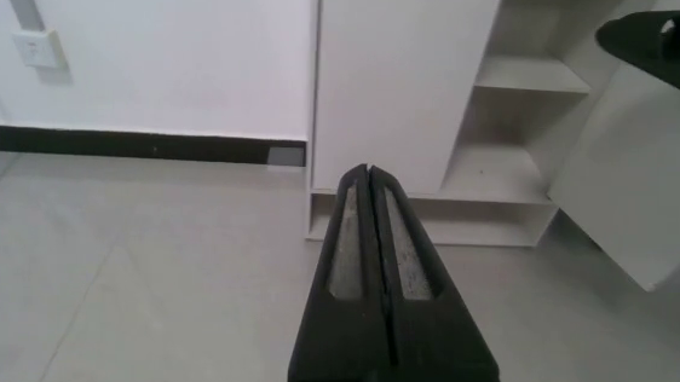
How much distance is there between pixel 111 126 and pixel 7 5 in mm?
311

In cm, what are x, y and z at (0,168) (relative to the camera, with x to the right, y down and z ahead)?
(-84.7, -5.6, 96.6)

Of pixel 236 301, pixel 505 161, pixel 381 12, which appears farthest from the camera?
pixel 505 161

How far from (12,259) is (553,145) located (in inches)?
45.65

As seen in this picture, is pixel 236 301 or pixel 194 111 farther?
pixel 194 111

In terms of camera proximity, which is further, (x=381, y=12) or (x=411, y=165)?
(x=411, y=165)

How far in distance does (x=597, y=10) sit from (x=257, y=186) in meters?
0.808

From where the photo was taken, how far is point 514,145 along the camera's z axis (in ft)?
3.215

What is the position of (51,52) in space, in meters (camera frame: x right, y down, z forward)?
(-0.638, -0.306, 0.860)

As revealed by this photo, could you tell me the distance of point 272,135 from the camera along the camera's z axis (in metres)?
1.043

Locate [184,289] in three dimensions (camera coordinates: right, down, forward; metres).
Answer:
(-0.308, 0.196, 0.773)

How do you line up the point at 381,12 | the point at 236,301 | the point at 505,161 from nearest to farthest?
the point at 381,12 < the point at 236,301 < the point at 505,161

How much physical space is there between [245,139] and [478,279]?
0.663 metres

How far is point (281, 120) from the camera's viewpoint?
3.331ft

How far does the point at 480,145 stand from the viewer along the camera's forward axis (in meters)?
0.970

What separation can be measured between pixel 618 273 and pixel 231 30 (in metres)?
1.041

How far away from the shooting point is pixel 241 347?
69.6 cm

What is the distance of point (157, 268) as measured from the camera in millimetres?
802

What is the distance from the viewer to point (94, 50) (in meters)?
0.887

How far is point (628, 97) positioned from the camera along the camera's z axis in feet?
2.169

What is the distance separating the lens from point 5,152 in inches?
39.73

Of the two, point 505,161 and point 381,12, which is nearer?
point 381,12

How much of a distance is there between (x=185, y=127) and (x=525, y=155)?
0.852 m
